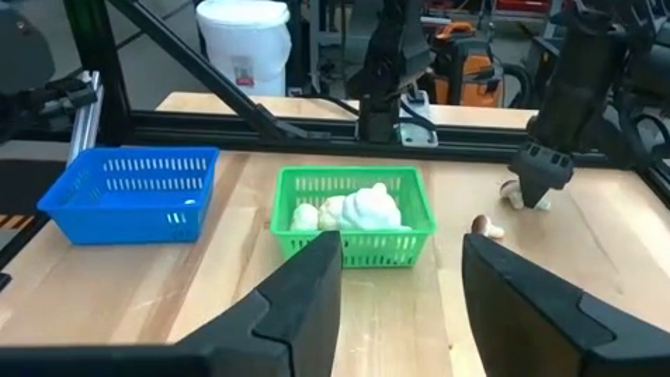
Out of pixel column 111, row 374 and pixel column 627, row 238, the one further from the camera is pixel column 627, row 238.
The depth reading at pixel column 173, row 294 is 42.6 cm.
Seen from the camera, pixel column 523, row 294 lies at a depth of 7.4 cm.
